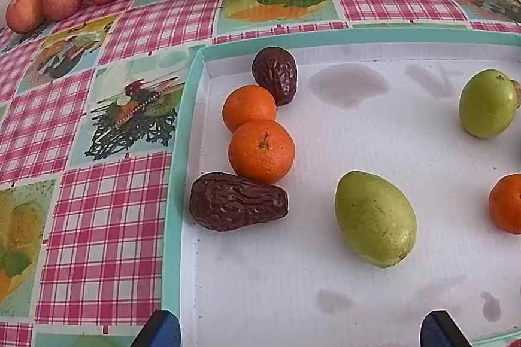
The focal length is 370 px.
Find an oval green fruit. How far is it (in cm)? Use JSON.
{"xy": [374, 213], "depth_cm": 17.5}
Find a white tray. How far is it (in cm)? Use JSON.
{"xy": [277, 294], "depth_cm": 19.7}
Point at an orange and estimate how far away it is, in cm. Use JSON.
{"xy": [517, 199], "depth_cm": 18.2}
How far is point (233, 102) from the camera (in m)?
0.228
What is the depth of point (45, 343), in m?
0.188
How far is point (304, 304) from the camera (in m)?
0.193
